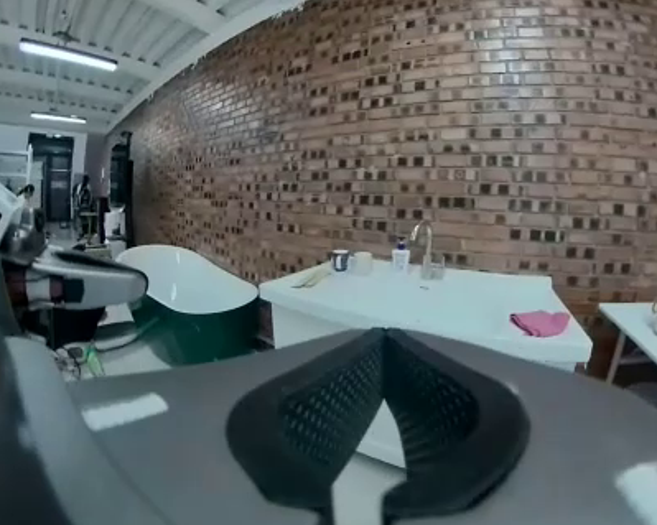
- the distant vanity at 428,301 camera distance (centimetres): 80.7
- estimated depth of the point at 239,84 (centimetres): 156.3
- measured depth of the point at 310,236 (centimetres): 140.1
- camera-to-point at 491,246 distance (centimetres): 88.0
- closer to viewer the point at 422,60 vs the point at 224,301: point at 422,60
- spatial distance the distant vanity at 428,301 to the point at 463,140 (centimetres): 67.8
